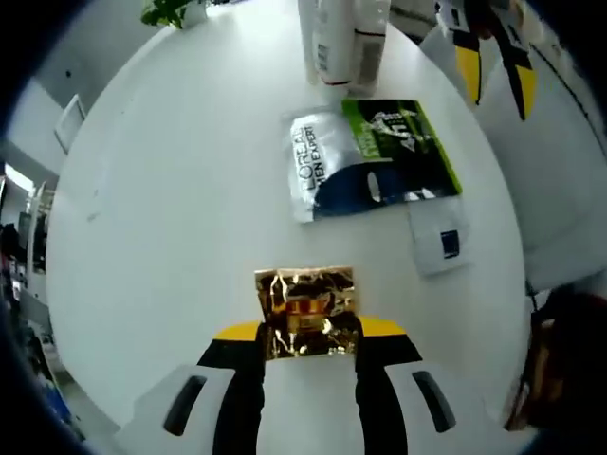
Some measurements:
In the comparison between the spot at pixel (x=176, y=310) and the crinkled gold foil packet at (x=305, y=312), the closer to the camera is the crinkled gold foil packet at (x=305, y=312).
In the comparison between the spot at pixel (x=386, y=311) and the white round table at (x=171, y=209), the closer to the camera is the spot at pixel (x=386, y=311).
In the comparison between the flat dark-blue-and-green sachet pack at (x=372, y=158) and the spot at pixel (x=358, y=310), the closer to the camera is the spot at pixel (x=358, y=310).
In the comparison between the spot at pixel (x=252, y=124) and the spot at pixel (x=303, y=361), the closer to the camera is the spot at pixel (x=303, y=361).
